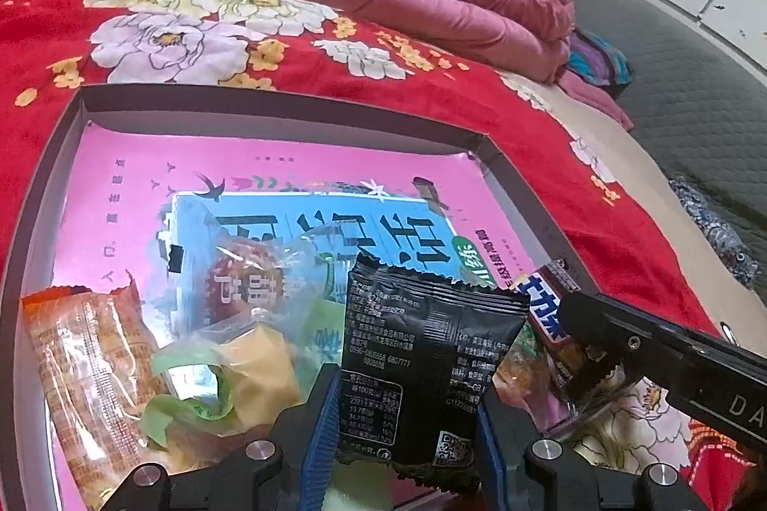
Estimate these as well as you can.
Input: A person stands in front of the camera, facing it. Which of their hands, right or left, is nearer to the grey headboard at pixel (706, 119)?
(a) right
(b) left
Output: b
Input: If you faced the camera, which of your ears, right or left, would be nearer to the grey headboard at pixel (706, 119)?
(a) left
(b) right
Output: a
